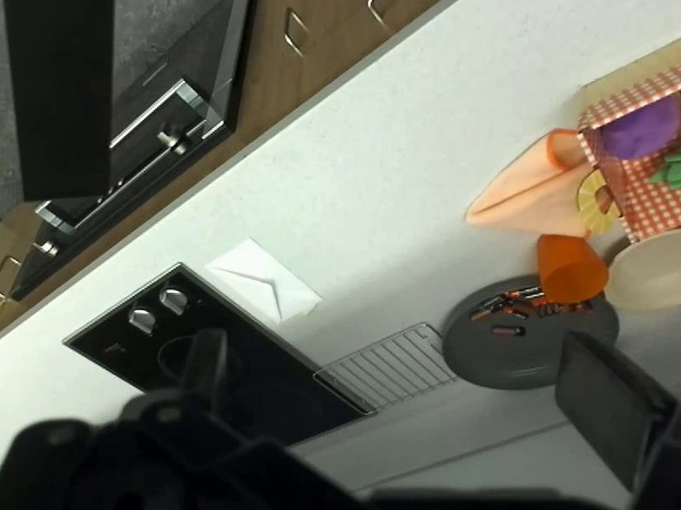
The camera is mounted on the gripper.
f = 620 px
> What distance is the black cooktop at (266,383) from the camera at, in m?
1.111m
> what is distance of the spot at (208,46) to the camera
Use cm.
119.0cm
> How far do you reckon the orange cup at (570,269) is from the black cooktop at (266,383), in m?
0.559m
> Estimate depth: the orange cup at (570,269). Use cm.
80.9cm
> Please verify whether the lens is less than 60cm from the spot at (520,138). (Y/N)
N
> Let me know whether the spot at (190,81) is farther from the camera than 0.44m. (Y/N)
Y
